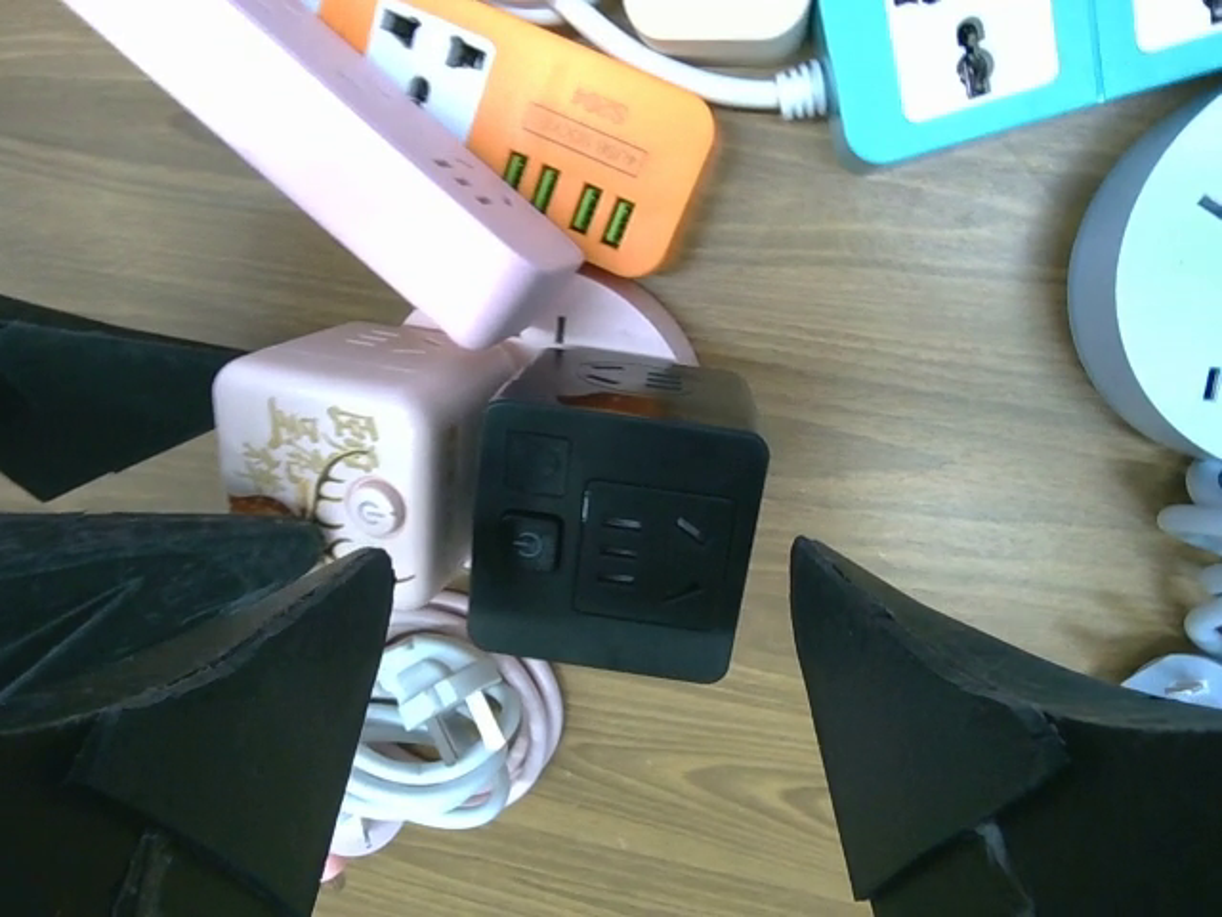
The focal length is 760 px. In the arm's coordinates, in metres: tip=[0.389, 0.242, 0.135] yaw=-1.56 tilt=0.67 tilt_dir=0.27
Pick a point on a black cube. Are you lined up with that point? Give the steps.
Black cube: at (613, 547)
Going straight down, the gripper lands at: (595, 550)
Offset right in the picture ≈ 0.003 m
Offset up in the picture ≈ 0.000 m
Picture right, in the arm's axes = (cos(yaw), sin(yaw)) = (cos(-1.56), sin(-1.56)) = (0.011, -1.000)
Picture up, in the arm's axes = (-sin(yaw), cos(yaw)) = (1.000, 0.011)
Move = offset right × picture right + offset up × picture up = 0.003 × (0.011, -1.000) + 0.000 × (1.000, 0.011) = (0.000, -0.003) m
Goal = tip + move = (0.389, 0.242) + (0.000, -0.003) = (0.389, 0.239) m
Distance to move = √(0.000² + (-0.003)²) = 0.003 m
Lined up (within 0.02 m)? 0.003 < 0.02, so yes
